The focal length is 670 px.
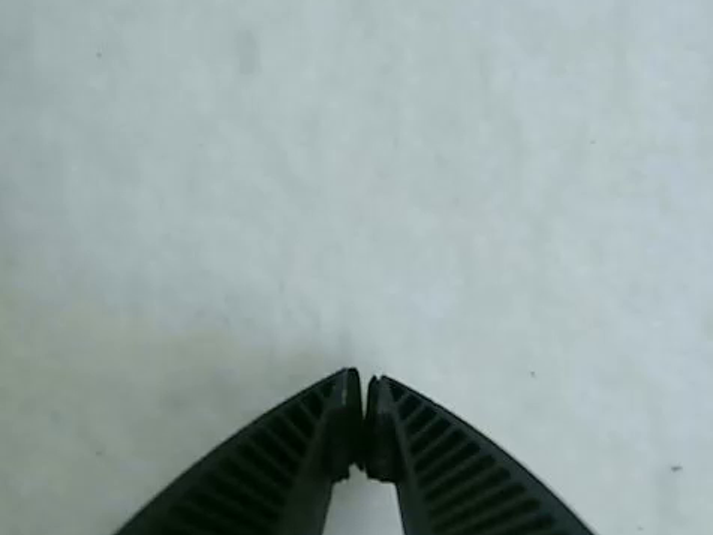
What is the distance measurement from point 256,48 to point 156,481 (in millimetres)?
89

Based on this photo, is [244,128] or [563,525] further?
[244,128]

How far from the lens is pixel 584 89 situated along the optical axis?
14.7 cm

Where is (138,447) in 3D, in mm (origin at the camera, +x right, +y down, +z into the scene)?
(-42, 35, 134)

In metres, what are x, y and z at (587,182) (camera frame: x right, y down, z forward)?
(0.051, -0.019, 0.146)

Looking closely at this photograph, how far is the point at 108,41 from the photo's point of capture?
13.9 cm

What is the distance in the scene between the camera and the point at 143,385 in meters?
0.135

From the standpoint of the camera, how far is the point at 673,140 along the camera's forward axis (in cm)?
14.8

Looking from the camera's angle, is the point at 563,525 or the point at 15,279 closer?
the point at 563,525

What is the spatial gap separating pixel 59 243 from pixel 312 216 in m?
0.049

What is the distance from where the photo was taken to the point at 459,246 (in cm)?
14.2

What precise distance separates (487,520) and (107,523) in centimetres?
8.1

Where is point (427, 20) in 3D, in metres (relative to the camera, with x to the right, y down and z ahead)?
(0.015, -0.052, 0.144)

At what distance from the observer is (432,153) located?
0.469 ft

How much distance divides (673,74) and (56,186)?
132mm

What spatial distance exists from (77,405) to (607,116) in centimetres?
12.5

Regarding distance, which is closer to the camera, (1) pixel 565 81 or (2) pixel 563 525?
(2) pixel 563 525

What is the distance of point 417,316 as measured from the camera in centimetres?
14.1

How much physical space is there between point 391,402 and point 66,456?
65 mm

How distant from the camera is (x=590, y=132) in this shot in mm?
146

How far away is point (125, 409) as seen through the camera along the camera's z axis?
5.29 inches
